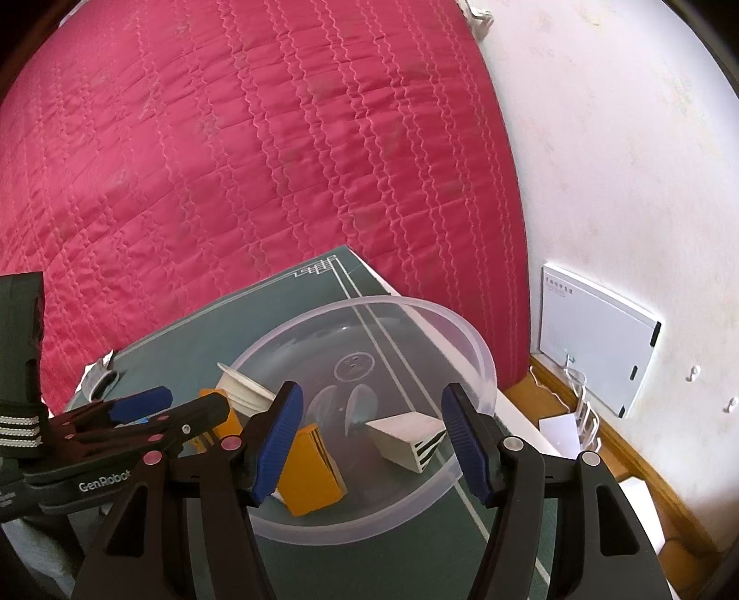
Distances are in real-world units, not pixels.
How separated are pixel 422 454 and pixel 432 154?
1.985ft

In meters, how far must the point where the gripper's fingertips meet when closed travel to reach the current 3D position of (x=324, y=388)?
0.117

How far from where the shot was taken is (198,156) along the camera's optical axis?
425 mm

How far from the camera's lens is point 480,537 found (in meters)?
0.106

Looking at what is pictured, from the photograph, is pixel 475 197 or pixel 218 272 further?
pixel 475 197

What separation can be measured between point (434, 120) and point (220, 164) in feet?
1.524

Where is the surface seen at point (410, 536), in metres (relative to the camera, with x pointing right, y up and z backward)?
(0.022, -0.121, -0.118)

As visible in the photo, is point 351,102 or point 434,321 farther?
point 351,102

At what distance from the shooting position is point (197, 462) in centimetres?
6.7

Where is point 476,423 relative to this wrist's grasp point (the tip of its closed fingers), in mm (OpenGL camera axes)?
(34, 0, 44)

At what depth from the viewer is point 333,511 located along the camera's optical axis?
0.140 m

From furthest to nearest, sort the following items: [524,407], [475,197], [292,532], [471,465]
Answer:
[524,407], [475,197], [292,532], [471,465]

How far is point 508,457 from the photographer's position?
0.068 meters

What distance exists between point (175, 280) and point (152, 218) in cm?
14.8

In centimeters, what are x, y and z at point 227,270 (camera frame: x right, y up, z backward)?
(-30.0, 8.8, -53.7)

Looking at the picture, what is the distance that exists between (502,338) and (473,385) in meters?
0.723

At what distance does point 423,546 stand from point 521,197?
813mm

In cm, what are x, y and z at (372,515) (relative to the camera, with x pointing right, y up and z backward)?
(0.1, -9.2, -10.5)

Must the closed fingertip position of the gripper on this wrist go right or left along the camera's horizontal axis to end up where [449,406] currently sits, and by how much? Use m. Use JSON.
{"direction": "right", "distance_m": 0.030}

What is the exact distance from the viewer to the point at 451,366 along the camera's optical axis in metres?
0.220

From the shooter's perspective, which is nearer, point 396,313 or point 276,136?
point 396,313

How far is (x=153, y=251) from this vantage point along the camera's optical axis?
0.468 m

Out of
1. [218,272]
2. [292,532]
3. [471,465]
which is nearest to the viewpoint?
[471,465]

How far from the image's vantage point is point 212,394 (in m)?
0.145

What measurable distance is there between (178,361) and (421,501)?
1.344 feet

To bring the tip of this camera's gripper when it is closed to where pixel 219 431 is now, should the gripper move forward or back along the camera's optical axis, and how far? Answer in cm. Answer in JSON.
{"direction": "forward", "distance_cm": 2.9}

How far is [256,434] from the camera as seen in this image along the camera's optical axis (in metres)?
0.079
